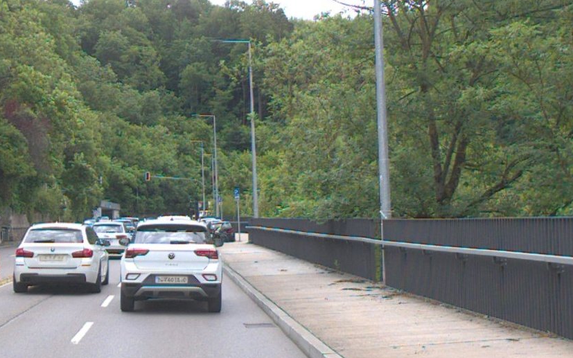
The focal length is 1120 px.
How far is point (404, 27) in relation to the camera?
30.0 metres

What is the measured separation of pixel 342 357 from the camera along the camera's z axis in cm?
1200

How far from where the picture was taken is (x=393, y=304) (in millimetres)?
18341

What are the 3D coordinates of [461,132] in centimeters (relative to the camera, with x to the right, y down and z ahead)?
(415, -105, 2742)

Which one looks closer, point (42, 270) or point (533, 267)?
point (533, 267)

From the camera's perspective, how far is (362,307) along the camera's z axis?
705 inches

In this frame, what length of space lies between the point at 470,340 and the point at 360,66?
19520 mm

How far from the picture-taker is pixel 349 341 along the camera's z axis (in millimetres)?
13482

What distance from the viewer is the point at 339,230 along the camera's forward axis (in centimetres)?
2907

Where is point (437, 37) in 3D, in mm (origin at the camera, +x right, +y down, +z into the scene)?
(3647, -3294, 27941)

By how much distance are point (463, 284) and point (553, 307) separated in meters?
3.91

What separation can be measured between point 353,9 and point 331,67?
96.8 inches

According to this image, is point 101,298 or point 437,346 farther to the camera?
point 101,298

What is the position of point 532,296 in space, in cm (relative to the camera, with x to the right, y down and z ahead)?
(298, 137, 1396)

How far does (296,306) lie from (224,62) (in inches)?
734

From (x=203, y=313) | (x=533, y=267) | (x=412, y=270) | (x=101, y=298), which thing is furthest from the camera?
(x=101, y=298)

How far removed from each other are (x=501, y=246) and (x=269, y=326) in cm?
390

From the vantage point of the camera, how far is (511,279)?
14818 mm

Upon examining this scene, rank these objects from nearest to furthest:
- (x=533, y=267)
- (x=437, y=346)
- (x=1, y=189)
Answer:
(x=437, y=346) < (x=533, y=267) < (x=1, y=189)

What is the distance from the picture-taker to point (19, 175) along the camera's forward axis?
66.4 metres

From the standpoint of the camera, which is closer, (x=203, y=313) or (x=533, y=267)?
(x=533, y=267)

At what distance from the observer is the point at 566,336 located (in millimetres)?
12676

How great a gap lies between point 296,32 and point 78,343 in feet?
76.4
